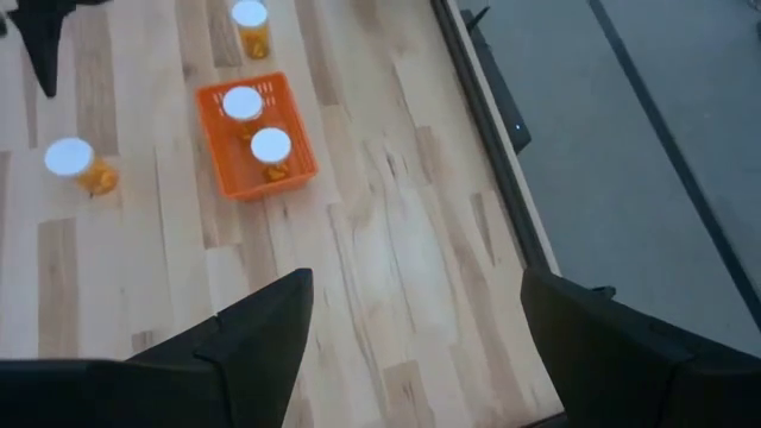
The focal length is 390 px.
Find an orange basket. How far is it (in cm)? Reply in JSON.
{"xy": [241, 171], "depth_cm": 50.2}
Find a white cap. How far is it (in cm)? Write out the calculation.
Position in the image: (270, 142)
Opposite edges: (251, 145), (290, 145)
Apparent size = 290 − 251 = 39 px
True size ≈ 4.5 cm
Distance from the camera = focal length × true size ÷ apparent size = 390 × 4.5 ÷ 39 = 45.0 cm
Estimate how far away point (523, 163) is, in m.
1.55
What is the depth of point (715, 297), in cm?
149.7
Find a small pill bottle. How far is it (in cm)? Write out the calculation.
Position in the image: (75, 164)
Opposite edges: (74, 180), (92, 149)
Apparent size = √((92 − 74)² + (180 − 149)²) = 36 px
True size ≈ 3.8 cm
Distance from the camera = focal length × true size ÷ apparent size = 390 × 3.8 ÷ 36 = 41.2 cm
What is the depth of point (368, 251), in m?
0.50
